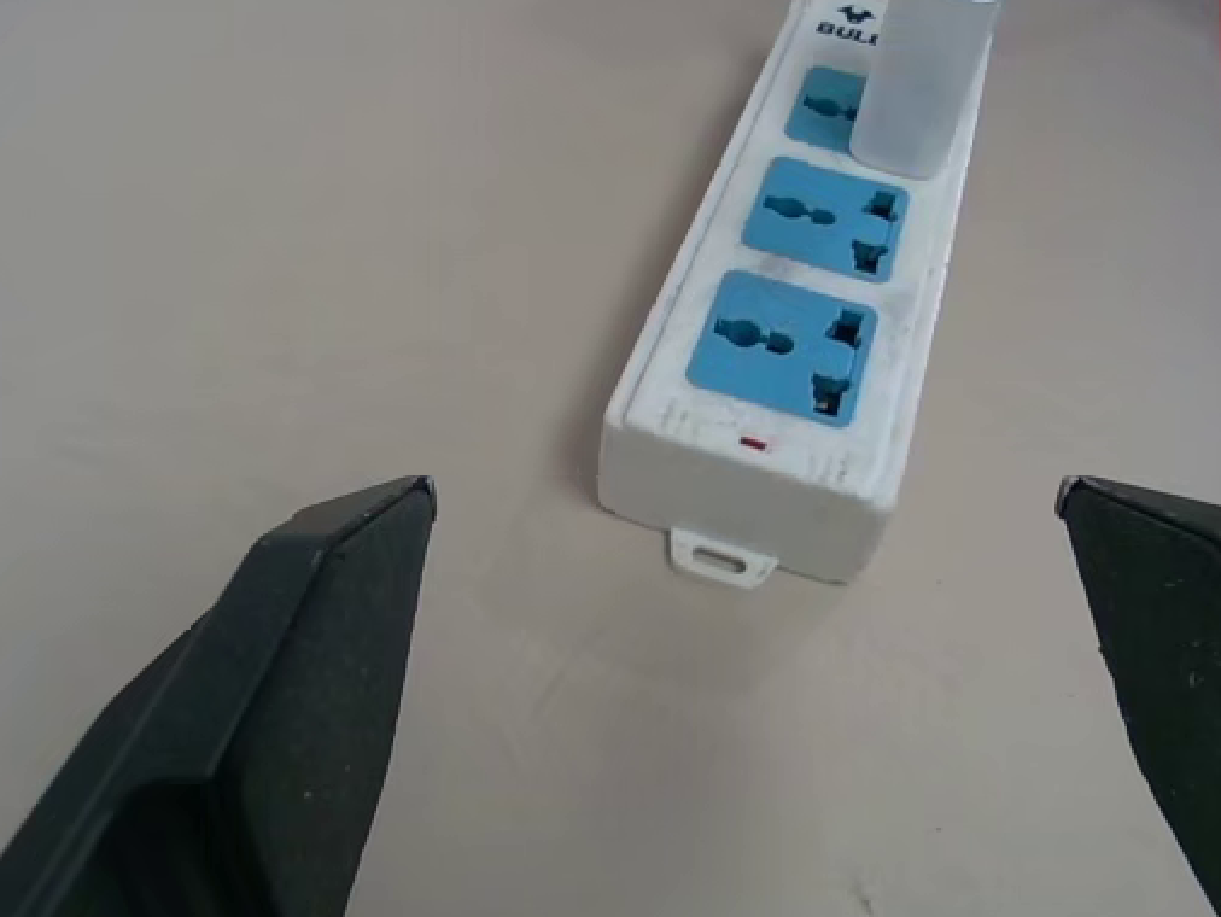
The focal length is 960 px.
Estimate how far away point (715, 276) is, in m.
0.206
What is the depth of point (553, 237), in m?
0.261
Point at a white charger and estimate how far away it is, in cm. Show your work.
Location: (937, 51)
Edge pixels: (882, 29), (984, 57)
Span in pixels = √((984 - 882)² + (57 - 29)²) = 106 px
Real span ≈ 2.3 cm
Distance from the camera = focal length · real span / span in pixels = 960 · 2.3 / 106 = 20.8 cm
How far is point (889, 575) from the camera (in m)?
0.210
